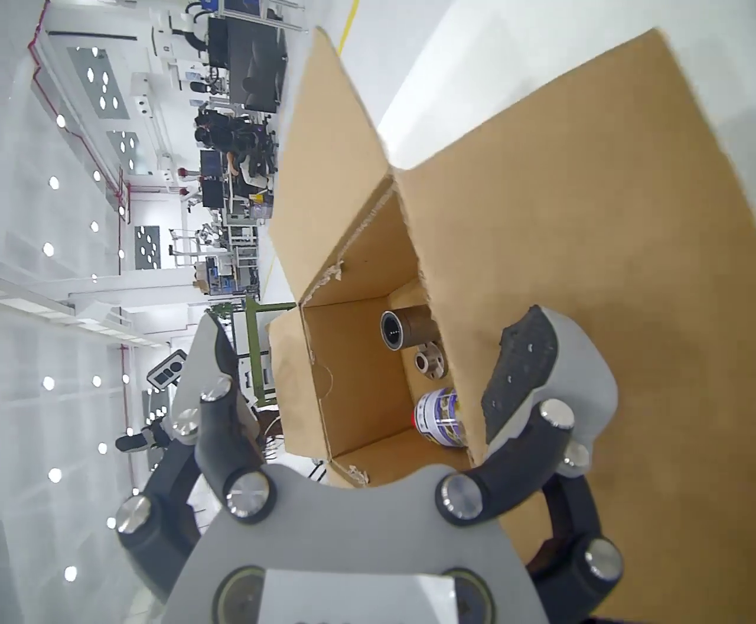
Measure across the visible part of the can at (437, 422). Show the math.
Actual span ≈ 5.8 cm
Edge pixels: (432, 392), (442, 445)
Span in pixels = √((442 - 432)² + (445 - 392)²) = 54 px
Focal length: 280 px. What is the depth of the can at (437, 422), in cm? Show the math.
Depth = focal length · actual span / span in pixels = 280 · 5.8 / 54 = 30.1 cm
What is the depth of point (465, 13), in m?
0.271
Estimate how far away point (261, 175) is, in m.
3.921
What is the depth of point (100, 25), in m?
3.291
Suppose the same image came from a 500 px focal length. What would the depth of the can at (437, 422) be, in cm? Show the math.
Depth = focal length · actual span / span in pixels = 500 · 5.8 / 54 = 53.7 cm
